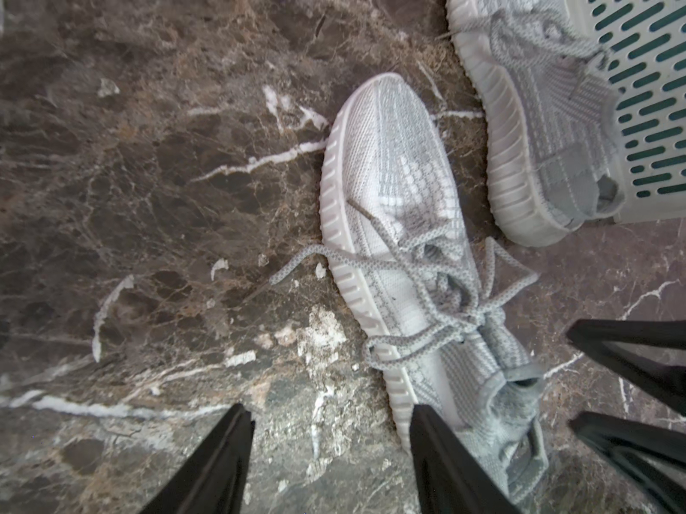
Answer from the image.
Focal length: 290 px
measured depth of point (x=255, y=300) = 0.167m
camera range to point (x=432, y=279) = 0.169m
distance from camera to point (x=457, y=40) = 0.229m
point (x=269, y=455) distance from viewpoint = 0.168m
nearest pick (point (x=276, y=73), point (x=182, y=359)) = point (x=182, y=359)
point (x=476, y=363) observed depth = 0.163m
